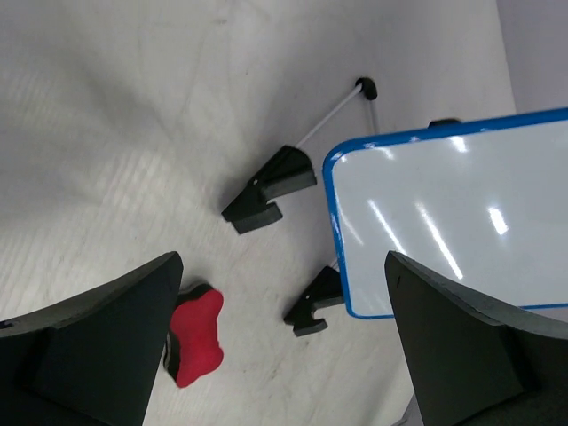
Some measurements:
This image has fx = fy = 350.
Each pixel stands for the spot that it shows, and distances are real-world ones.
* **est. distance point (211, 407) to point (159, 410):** 5.7cm
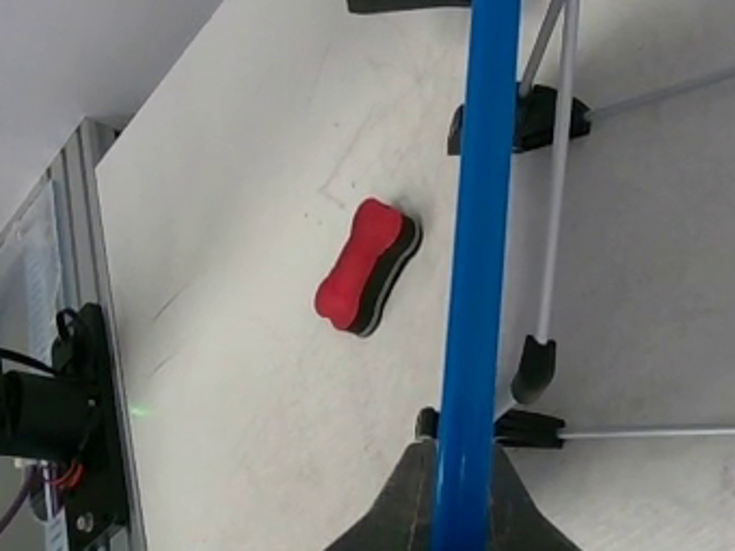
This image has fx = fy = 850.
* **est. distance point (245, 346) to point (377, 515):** 46.0cm
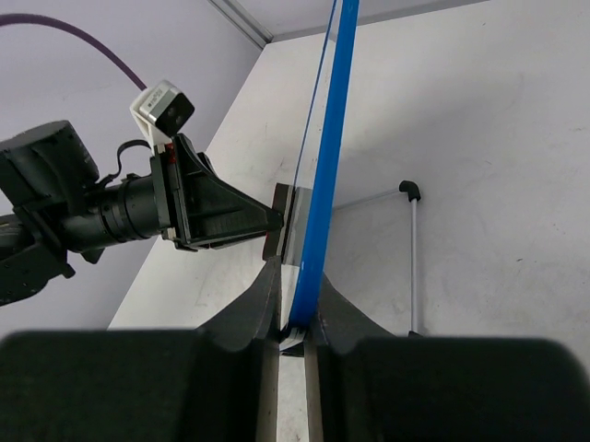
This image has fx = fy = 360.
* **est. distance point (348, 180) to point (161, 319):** 37.3cm
